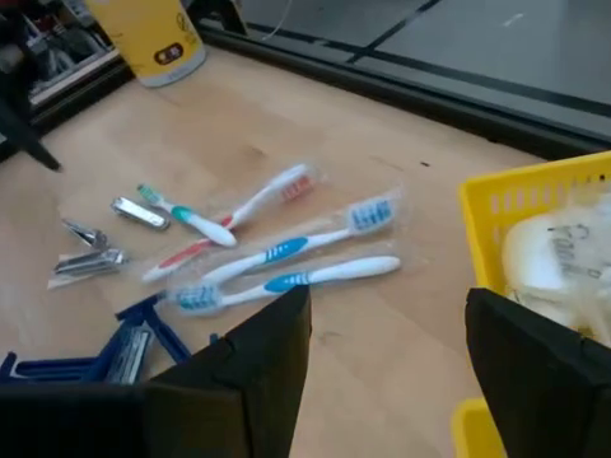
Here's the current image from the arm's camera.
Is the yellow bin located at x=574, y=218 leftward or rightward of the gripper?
Right

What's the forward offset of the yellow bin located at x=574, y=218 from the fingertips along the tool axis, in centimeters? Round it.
Around 10 centimeters

